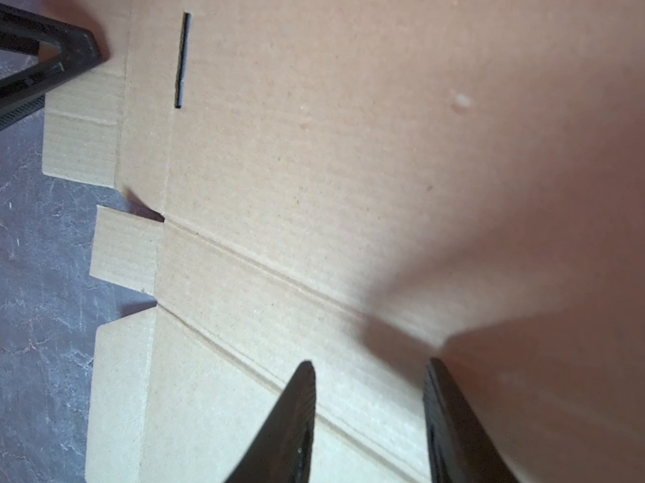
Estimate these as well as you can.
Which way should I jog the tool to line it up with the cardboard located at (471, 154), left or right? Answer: right
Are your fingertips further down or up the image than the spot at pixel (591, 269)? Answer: down
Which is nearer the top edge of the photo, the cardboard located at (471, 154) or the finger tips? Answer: the cardboard located at (471, 154)
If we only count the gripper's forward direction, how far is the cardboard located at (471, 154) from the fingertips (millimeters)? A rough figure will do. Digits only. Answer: 25
